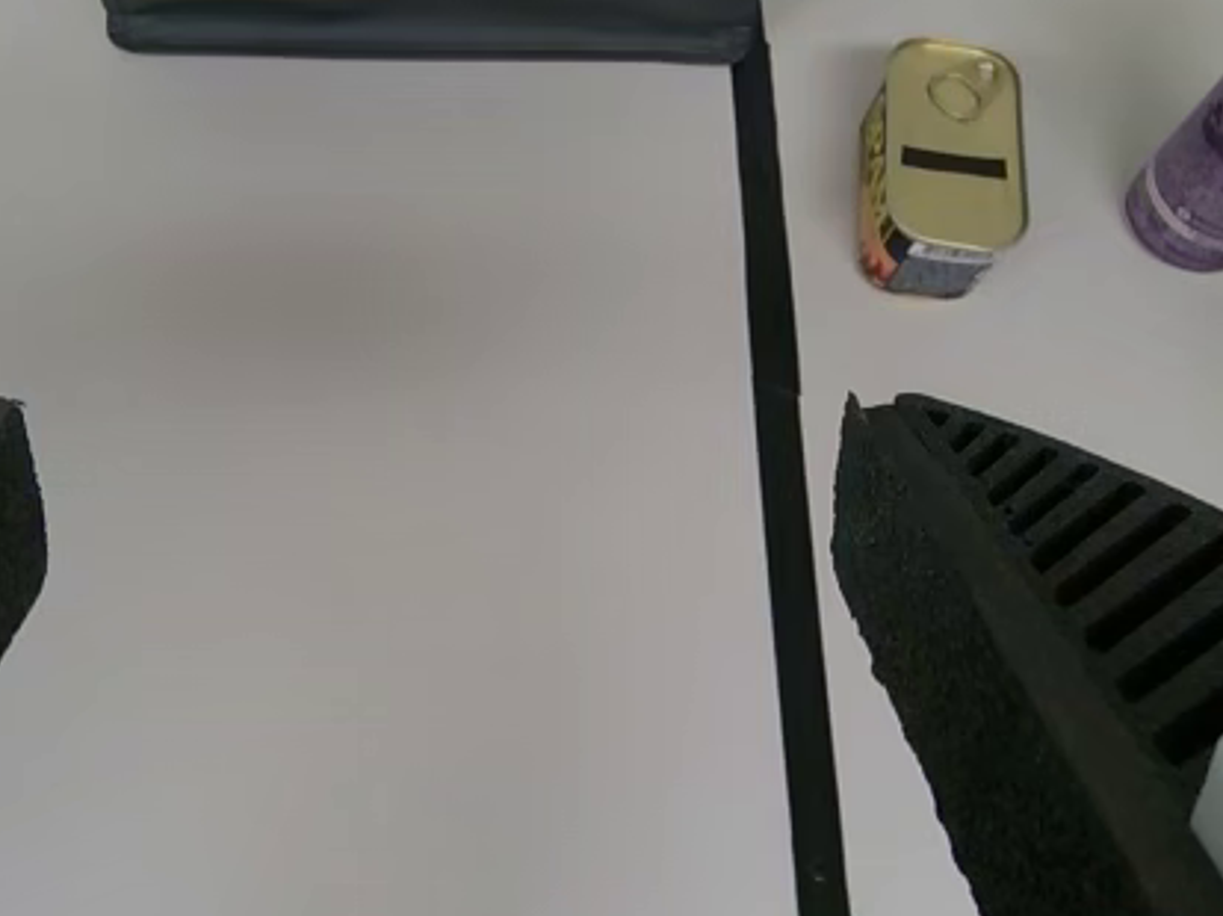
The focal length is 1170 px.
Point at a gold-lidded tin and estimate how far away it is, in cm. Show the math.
Pixel: (943, 134)
Edge pixels: (943, 42), (943, 296)
Size in the image = 296 - 42 = 254 px
Real size: about 10.7 cm
Distance = focal length * real size / size in the image = 1170 * 10.7 / 254 = 49.3 cm
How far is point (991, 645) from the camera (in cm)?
8.0
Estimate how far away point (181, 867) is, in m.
0.39
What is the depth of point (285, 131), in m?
0.52
